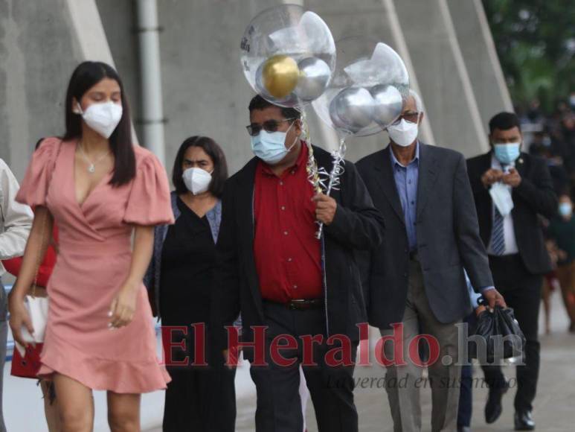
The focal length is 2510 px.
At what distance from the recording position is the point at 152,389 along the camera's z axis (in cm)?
1092

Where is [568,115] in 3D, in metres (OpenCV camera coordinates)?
(5.23, -1.86, 46.74)

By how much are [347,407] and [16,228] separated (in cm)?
187

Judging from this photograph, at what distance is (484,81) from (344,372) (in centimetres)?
2992

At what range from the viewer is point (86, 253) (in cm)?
1083

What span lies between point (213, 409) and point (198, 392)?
181 millimetres

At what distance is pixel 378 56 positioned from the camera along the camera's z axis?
1310 centimetres

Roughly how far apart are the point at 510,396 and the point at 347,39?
805 cm

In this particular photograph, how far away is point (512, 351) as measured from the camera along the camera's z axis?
14252 mm

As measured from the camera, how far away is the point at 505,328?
14.2 m

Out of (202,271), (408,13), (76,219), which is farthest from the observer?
(408,13)

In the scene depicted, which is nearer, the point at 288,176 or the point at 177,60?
the point at 288,176

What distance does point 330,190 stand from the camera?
12.4 metres

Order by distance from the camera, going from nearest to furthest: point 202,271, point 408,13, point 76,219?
point 76,219, point 202,271, point 408,13

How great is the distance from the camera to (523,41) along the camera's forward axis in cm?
5173

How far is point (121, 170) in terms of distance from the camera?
10.9 meters

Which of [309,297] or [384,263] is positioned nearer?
[309,297]

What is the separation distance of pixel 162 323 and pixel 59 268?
4130 millimetres

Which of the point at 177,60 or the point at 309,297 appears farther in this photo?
the point at 177,60

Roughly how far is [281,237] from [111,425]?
1.69m

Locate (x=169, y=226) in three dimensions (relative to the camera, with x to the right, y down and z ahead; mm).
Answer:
(-706, 64, 14990)

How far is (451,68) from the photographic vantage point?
36.3 metres

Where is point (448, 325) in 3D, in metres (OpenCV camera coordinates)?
(0.96, 0.65, 14.94)
